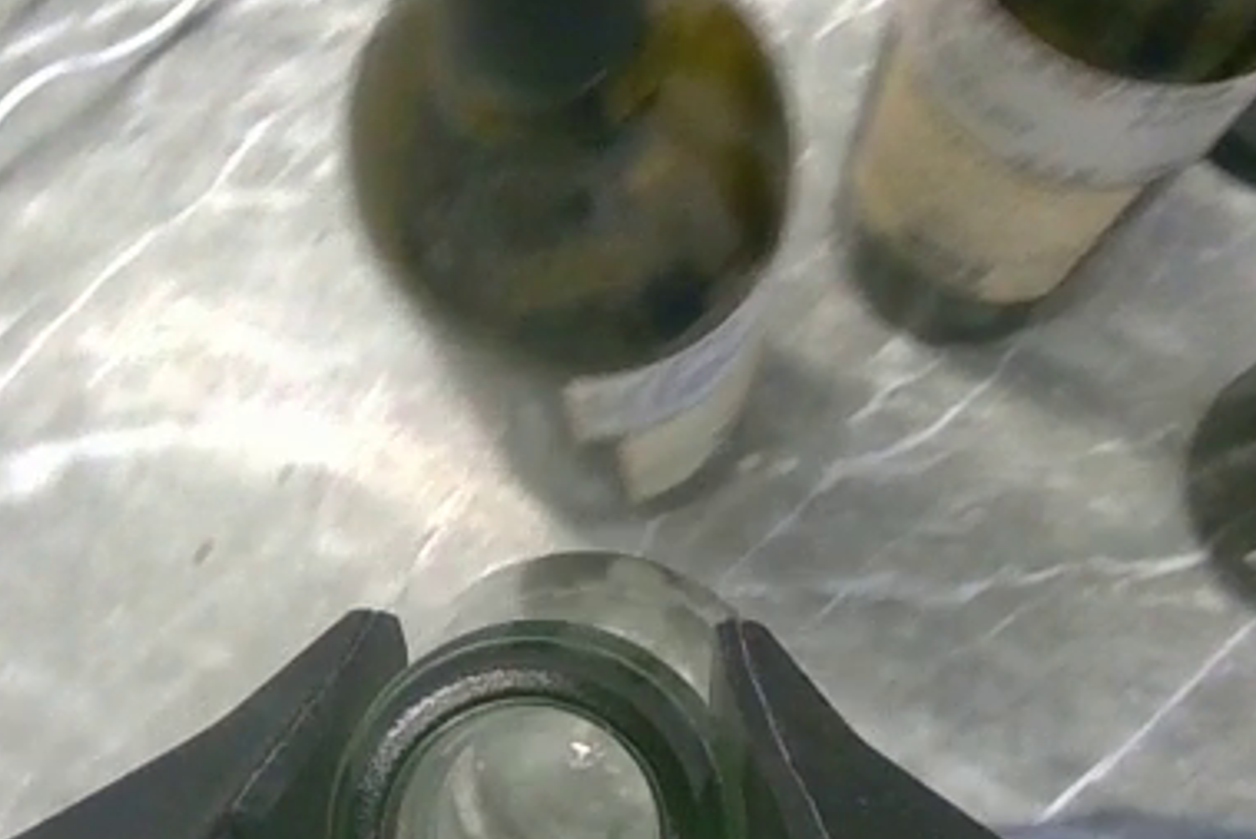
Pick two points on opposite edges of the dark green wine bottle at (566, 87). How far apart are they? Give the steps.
Physical size ≈ 6.5 cm
Endpoints: (354, 94), (778, 82)
Size in pixels = sqrt((778 - 354)^2 + (94 - 82)^2) = 424 px
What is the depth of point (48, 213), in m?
0.434
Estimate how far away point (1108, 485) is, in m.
0.404
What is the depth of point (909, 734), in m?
0.394
